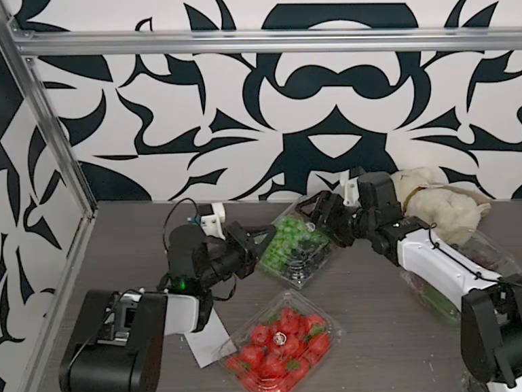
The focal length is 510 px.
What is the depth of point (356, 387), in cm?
94.1
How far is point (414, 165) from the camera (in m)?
1.20
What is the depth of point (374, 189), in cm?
85.9
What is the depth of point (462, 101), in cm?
108.0
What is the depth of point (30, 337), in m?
1.02
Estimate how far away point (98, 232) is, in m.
1.18
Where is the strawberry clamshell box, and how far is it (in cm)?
(292, 340), 91.4 cm
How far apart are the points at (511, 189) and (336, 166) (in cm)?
43.7
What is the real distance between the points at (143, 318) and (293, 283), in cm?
45.8
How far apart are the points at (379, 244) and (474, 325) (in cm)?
23.9
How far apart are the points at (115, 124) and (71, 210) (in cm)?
27.1
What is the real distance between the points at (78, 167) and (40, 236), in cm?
19.1
